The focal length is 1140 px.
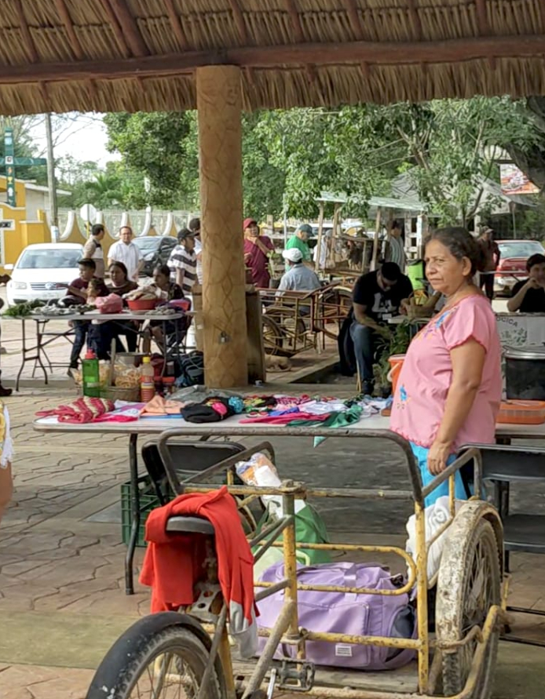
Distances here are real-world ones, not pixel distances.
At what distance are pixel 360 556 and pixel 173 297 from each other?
27.1 ft

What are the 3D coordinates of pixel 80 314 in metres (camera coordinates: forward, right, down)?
(11.92, -2.00, -0.36)

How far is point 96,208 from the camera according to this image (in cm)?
5545

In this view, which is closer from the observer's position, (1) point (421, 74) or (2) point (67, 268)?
(1) point (421, 74)

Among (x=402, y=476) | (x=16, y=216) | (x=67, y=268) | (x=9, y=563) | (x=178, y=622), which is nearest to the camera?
(x=178, y=622)

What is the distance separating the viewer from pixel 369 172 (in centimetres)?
2137

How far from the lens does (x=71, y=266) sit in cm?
2504

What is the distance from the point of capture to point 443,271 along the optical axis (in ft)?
14.8

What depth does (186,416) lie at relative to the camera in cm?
597

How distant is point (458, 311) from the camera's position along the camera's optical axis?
14.6 feet

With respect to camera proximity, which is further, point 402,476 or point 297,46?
point 297,46

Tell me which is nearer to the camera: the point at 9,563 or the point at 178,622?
the point at 178,622

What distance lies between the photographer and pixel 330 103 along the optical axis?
32.5ft

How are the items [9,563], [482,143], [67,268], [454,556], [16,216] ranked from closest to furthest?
[454,556]
[9,563]
[482,143]
[67,268]
[16,216]

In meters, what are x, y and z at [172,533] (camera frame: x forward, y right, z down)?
(3.05, -0.27, 0.49)

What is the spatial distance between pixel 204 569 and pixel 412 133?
57.0ft

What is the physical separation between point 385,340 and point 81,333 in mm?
4245

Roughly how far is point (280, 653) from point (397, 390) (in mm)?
1438

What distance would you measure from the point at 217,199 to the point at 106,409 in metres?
3.51

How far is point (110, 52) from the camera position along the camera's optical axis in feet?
32.0

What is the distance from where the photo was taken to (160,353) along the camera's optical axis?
12754mm

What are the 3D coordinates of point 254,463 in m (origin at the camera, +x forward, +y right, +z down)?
(4.77, -0.08, 0.48)

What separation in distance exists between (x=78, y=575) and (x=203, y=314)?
409cm
